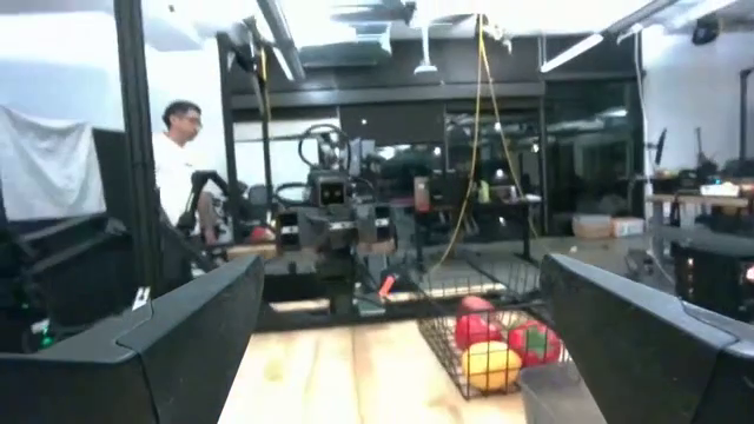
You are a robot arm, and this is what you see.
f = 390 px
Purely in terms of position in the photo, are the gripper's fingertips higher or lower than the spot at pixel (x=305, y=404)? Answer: Higher
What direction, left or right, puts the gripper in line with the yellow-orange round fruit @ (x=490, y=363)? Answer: Right
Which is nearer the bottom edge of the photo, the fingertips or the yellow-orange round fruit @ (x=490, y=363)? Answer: The yellow-orange round fruit @ (x=490, y=363)
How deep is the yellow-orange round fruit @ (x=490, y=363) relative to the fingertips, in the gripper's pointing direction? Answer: 29.4cm
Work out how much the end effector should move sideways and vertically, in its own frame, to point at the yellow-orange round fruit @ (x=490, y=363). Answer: 13.6cm to the right, 30.0cm down
